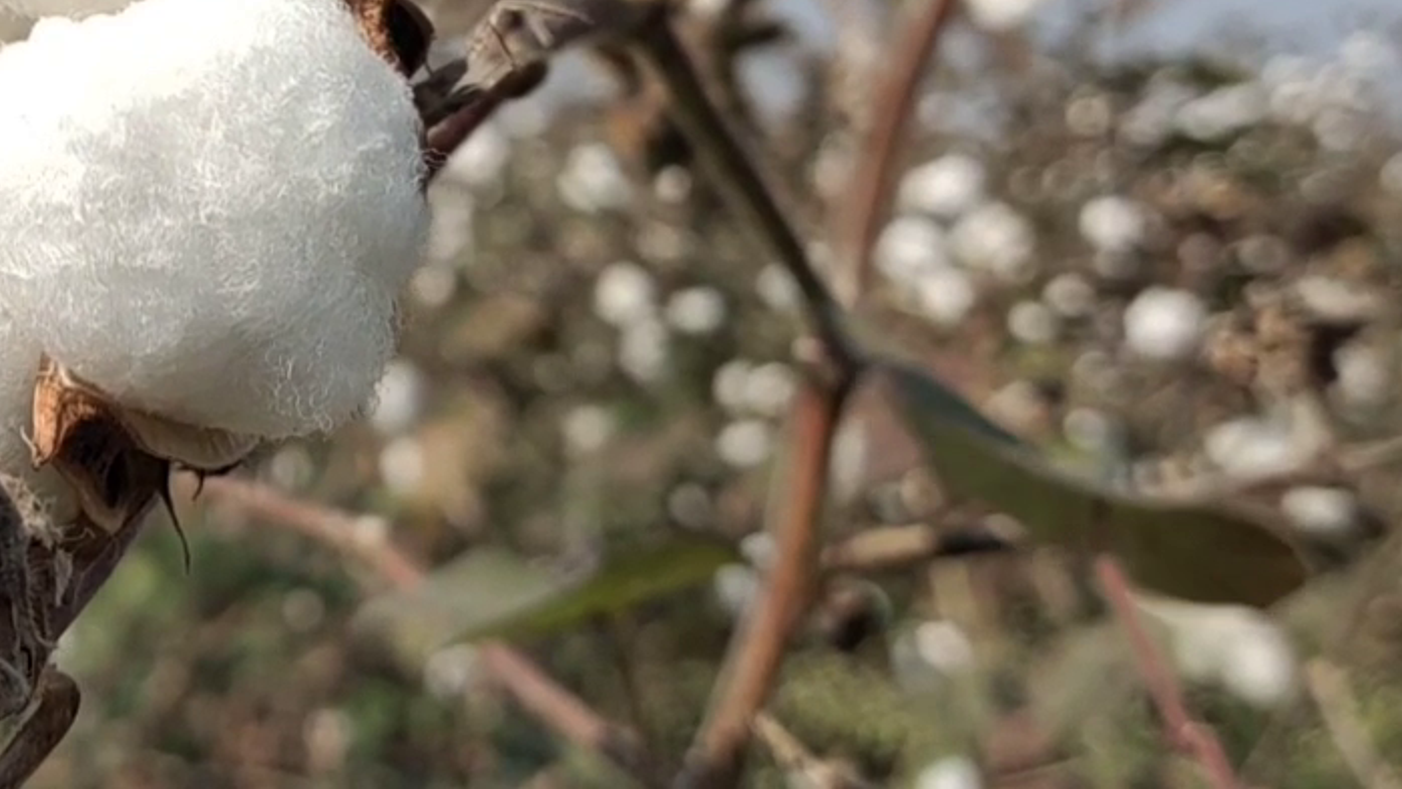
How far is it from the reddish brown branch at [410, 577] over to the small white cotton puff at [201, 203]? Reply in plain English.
That's roughly 22.4 cm.
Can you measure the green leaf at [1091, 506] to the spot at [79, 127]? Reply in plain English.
Close to 14.6 cm.
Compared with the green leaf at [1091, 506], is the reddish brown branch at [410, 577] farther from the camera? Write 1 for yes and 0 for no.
1
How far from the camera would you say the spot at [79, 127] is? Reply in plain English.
It's roughly 25.8 cm from the lens.
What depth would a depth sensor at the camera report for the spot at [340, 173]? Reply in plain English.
About 26.0 cm from the camera.
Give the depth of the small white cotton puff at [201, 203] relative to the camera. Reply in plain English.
The camera is 25.9 cm from the small white cotton puff at [201, 203].
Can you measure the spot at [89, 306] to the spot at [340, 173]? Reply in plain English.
approx 2.4 cm
